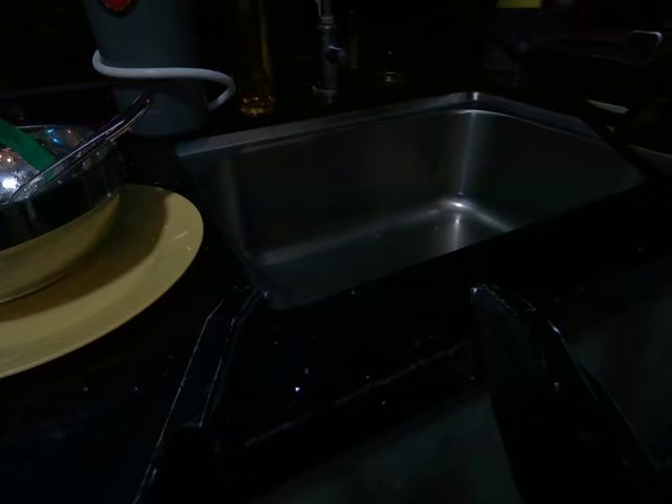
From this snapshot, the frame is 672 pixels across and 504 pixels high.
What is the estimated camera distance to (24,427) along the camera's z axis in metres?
0.179

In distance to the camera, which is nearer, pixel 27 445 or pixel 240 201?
pixel 27 445

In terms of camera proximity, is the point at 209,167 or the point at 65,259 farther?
the point at 209,167

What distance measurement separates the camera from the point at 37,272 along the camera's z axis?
9.46 inches

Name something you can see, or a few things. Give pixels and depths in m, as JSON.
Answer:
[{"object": "yellow plate", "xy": [116, 273], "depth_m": 0.265}]

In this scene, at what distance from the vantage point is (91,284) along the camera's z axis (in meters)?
0.258

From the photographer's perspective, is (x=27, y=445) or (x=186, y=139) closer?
(x=27, y=445)

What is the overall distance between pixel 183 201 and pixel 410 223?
1.541ft

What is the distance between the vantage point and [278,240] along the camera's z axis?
2.110ft

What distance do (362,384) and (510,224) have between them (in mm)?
571

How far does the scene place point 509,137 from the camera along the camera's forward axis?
66.0 centimetres

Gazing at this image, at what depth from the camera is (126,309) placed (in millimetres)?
229

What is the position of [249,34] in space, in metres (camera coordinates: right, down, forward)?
(-0.114, -0.268, 0.538)

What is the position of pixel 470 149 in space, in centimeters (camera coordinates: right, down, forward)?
(21.6, -16.0, 70.5)

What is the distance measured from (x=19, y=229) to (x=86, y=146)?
7.7 centimetres

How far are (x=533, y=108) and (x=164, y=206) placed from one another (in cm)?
55.5

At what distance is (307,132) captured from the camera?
23.92 inches

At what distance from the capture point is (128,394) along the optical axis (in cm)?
19.2
